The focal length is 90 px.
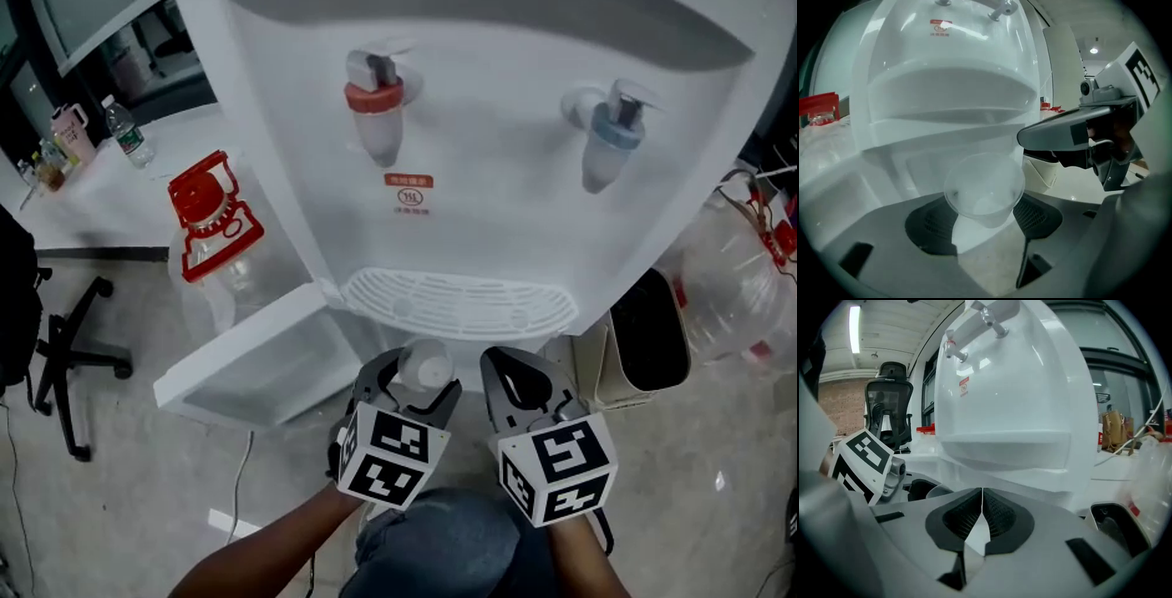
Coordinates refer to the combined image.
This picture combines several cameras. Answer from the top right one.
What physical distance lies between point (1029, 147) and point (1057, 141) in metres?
0.032

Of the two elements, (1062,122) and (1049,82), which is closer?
(1062,122)

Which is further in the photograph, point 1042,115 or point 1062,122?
point 1042,115

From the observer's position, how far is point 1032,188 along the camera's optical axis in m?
0.411

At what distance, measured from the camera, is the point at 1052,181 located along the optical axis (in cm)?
36.6

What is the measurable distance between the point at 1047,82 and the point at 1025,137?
1.335 m

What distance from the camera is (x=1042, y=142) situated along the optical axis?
0.079 m

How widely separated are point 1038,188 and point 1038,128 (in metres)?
0.439

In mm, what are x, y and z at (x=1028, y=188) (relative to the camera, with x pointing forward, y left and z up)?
(433, -234, -225)

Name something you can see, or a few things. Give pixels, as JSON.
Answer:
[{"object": "cup", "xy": [985, 186]}]

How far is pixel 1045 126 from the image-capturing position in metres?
0.073

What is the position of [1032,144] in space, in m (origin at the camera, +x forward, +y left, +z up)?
(0.091, -0.051, 0.003)

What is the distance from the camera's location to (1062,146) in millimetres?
62

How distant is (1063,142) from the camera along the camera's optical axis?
61mm

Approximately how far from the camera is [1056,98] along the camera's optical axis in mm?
834

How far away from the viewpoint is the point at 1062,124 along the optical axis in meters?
0.058

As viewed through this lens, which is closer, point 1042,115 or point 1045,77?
point 1042,115

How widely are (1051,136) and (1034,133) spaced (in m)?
0.018
